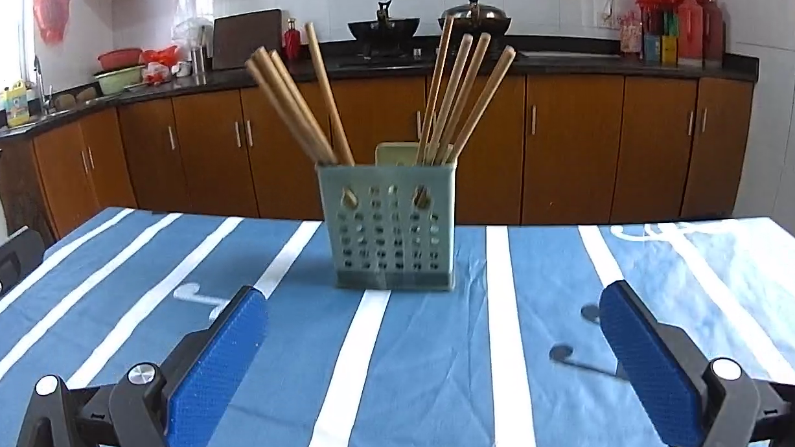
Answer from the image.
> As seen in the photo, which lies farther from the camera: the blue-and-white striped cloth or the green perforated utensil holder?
The green perforated utensil holder.
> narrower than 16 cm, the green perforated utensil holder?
Yes.
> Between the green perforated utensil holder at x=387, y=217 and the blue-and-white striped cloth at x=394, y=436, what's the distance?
20.6 cm.
